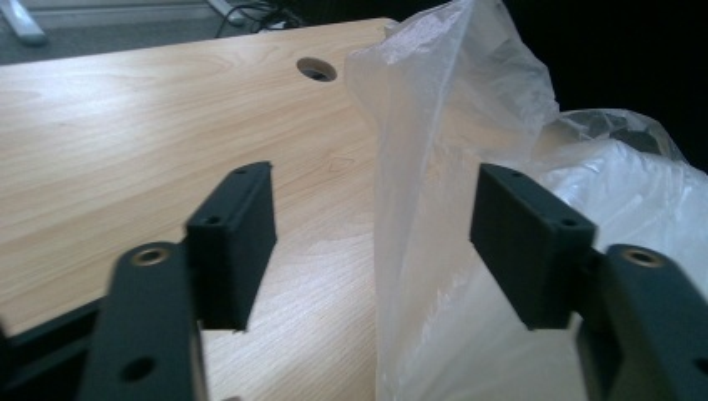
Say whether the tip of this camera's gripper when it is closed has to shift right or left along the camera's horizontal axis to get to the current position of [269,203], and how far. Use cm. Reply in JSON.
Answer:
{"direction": "left", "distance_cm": 2.9}

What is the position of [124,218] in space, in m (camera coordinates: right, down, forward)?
(-0.149, 0.011, 0.234)

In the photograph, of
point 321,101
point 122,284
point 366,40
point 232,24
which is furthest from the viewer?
point 232,24

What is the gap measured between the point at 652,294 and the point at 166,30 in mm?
1757

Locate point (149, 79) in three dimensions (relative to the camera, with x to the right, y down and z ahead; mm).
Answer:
(-185, -109, 325)

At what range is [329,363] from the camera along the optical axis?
0.711ft

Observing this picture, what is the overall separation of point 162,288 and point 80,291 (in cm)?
18.1

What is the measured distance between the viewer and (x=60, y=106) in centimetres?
27.5

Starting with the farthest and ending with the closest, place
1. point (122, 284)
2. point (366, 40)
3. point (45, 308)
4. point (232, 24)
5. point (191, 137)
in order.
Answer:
point (232, 24) → point (366, 40) → point (191, 137) → point (45, 308) → point (122, 284)

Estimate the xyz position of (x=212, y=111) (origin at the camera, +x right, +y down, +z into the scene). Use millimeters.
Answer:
(-127, -80, 324)

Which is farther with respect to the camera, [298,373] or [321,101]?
[321,101]

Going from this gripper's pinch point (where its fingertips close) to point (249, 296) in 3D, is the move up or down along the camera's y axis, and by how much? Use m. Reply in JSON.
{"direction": "down", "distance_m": 0.028}

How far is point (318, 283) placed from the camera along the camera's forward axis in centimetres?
24.9

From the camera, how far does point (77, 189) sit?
23.6 centimetres

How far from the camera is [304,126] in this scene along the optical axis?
0.352 meters

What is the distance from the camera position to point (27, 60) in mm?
1130

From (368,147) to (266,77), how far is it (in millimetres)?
133

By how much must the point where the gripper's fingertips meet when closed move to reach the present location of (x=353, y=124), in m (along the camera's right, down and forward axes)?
(-0.006, -0.075, 0.270)

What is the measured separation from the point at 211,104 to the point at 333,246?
176 mm

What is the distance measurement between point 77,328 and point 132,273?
0.046 feet

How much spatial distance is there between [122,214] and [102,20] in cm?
155.0

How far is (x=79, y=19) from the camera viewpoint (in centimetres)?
132.9

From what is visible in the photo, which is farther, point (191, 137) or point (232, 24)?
point (232, 24)

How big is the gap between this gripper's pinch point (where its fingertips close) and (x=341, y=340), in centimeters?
15.3

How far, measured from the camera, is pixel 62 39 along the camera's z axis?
124.4 cm

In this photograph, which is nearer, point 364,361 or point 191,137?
point 364,361

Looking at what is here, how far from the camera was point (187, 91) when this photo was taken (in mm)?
330
